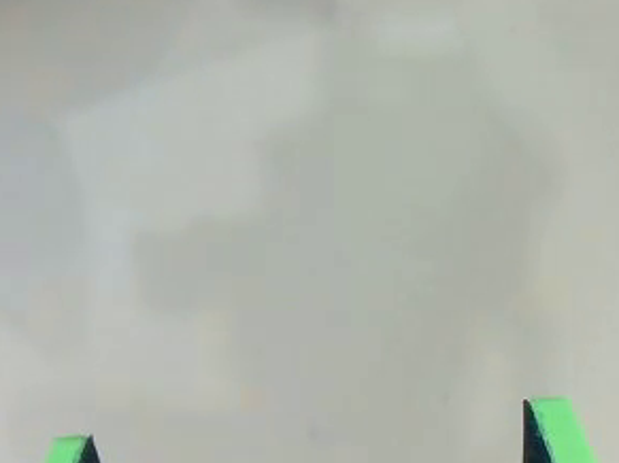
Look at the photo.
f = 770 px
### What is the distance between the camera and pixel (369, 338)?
32.2 cm

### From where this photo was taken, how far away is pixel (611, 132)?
30.0 cm

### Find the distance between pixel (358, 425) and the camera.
33.1 cm

